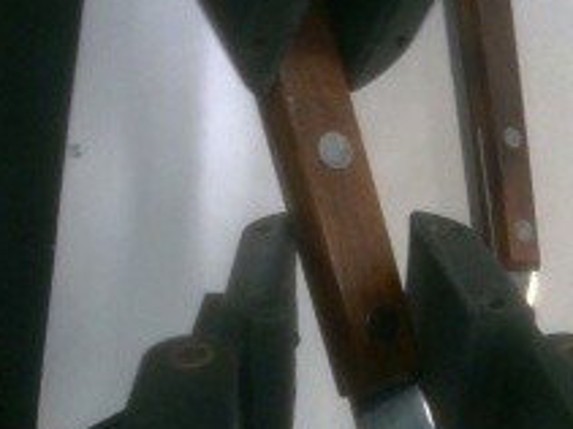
**For my depth test, please say which of the spot at pixel (552, 215) and the spot at pixel (61, 158) is the farther object.**
spot at pixel (552, 215)

**Which one's further back, the spot at pixel (63, 9) or the spot at pixel (14, 39)?**
spot at pixel (14, 39)

**depth from camera for the spot at pixel (183, 71)
Give it in centimetres.**
14.4

